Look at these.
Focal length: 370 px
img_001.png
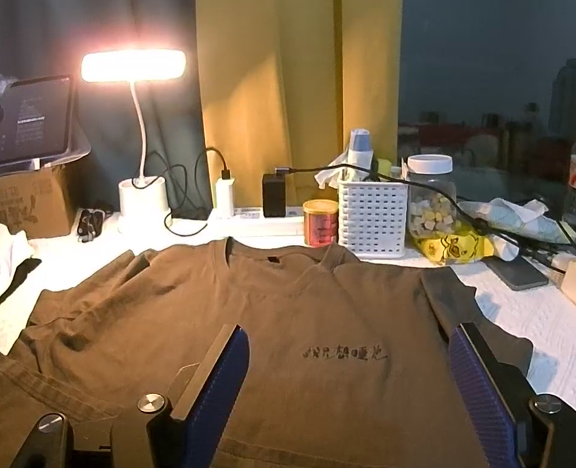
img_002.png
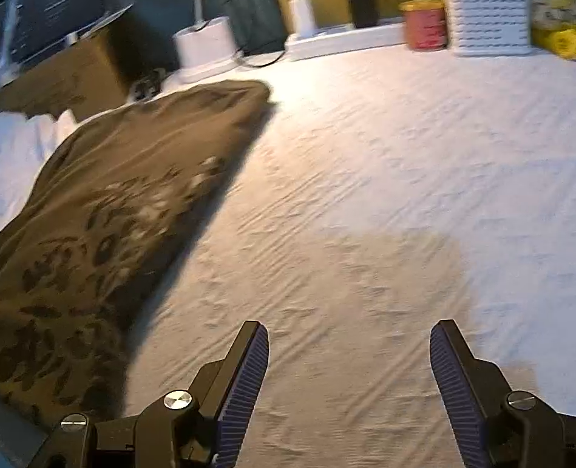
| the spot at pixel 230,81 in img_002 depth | 37.3 centimeters |
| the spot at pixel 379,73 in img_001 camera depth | 48.4 centimeters |
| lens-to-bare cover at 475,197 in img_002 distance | 19.6 centimeters |
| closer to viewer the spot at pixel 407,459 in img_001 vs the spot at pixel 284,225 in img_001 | the spot at pixel 407,459 in img_001 |
